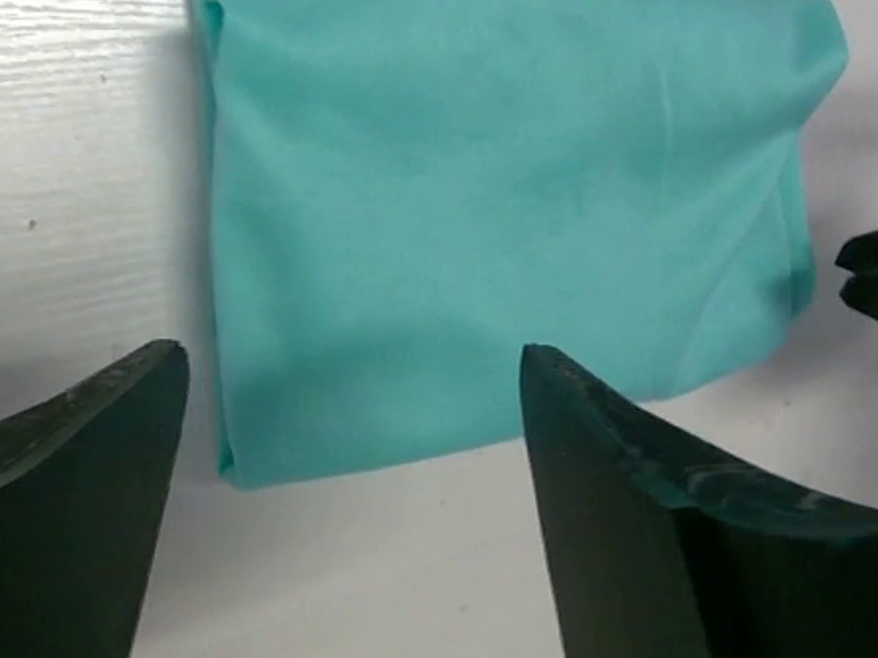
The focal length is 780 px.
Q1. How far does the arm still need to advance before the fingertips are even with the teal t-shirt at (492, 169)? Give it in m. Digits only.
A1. 0.100

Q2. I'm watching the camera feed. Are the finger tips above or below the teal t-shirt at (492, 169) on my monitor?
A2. below

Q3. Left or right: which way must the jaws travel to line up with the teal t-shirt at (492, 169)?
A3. right

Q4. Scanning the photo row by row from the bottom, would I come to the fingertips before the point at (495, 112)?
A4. yes

